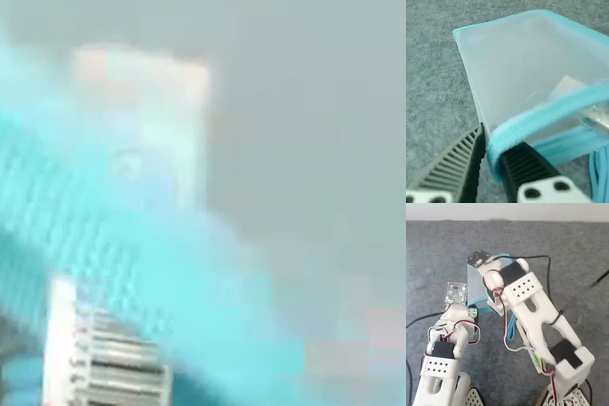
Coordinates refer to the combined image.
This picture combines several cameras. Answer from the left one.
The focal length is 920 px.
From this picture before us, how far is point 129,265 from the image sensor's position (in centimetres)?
12.1

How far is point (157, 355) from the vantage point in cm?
12.4

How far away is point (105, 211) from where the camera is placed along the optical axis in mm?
122

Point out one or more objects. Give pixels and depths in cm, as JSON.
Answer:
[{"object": "barcode label", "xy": [103, 400], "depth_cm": 12.4}]

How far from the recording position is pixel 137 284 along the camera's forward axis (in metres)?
0.122

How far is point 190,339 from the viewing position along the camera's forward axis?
0.404 ft
